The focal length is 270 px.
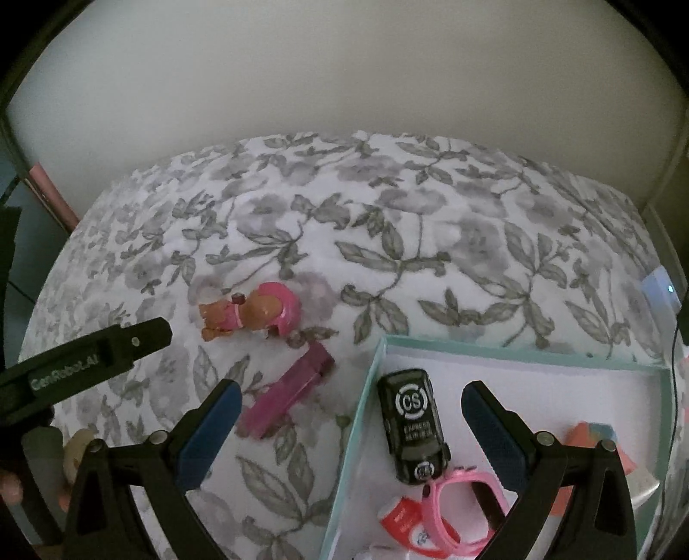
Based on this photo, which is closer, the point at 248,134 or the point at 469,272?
the point at 469,272

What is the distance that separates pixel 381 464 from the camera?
14.0 cm

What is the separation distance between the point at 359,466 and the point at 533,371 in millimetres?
134

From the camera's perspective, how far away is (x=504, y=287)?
18.7 cm

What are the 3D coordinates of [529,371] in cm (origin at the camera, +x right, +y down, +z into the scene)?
(12.6, 4.8, 15.1)

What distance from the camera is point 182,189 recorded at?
0.33m

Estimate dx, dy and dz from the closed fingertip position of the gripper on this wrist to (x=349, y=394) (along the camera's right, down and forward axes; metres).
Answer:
(-0.001, 0.023, 0.038)

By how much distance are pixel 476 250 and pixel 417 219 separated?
59 millimetres

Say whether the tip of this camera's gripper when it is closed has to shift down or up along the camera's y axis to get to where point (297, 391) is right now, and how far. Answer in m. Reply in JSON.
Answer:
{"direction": "down", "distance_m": 0.021}

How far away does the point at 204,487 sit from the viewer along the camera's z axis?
14.1 cm

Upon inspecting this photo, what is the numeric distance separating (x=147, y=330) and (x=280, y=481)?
12.5 centimetres

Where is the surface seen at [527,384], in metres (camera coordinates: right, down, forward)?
(0.123, 0.056, 0.148)

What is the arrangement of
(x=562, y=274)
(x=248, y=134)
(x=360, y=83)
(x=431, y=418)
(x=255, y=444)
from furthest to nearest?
(x=248, y=134), (x=360, y=83), (x=562, y=274), (x=255, y=444), (x=431, y=418)

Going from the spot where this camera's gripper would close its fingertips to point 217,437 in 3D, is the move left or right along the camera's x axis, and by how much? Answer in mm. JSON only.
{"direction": "left", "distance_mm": 48}

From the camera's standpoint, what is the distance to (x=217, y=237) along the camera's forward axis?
0.829ft

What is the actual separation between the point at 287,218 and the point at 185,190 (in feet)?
0.73

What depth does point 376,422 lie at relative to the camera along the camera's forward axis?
0.15 m

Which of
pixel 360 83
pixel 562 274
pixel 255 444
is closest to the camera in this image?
pixel 255 444

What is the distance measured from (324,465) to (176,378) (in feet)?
0.47

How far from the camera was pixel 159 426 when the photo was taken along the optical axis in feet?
0.54

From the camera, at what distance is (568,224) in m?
0.21

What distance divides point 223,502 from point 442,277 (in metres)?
0.24

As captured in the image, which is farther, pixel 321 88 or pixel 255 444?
pixel 321 88

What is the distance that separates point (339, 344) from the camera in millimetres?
184

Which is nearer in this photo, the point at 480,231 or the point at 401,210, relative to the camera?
the point at 480,231

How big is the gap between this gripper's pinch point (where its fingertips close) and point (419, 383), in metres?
0.04

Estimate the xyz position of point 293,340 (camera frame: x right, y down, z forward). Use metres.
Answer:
(-0.041, 0.027, 0.189)
